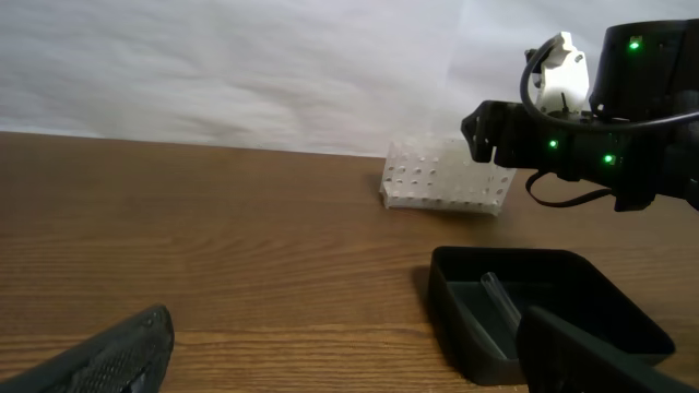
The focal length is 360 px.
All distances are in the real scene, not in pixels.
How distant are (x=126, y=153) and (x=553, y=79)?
0.581 m

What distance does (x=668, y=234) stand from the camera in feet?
1.845

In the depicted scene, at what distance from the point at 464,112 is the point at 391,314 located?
17.34 inches

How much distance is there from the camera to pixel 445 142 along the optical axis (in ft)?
1.616

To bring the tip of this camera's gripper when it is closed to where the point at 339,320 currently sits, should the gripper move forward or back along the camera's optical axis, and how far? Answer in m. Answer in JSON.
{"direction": "forward", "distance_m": 0.229}

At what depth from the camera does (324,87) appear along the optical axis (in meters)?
0.589

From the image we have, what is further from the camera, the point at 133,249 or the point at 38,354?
the point at 133,249

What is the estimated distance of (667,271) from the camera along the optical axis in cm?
46.9

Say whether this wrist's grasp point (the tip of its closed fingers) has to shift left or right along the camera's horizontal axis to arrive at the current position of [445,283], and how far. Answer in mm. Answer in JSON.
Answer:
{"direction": "right", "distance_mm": 95}

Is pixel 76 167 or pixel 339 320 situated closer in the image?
pixel 339 320

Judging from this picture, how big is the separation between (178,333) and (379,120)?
0.467 m

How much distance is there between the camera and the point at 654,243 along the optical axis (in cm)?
52.7

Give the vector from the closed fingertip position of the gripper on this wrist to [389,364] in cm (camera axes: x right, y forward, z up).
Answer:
(3.9, 19.6, -10.2)

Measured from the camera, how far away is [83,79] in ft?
1.764

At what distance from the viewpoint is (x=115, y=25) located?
50.7 cm

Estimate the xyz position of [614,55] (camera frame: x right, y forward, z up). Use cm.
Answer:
(20.7, 26.6, 10.8)

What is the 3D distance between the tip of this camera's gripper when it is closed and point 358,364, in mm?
217

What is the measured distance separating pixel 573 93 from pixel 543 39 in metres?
0.328

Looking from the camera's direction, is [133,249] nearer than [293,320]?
No

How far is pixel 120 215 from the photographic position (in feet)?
1.360

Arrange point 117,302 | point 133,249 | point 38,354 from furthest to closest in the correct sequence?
point 133,249 → point 117,302 → point 38,354

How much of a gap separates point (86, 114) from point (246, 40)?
11.25 inches

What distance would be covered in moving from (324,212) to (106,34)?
0.413 m

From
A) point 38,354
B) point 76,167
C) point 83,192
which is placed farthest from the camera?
point 76,167

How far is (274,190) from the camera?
512mm

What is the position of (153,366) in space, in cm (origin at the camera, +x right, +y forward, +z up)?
(-4.9, 9.1, -4.4)

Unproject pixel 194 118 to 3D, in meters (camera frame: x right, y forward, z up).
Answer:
(-0.245, 0.589, 0.132)
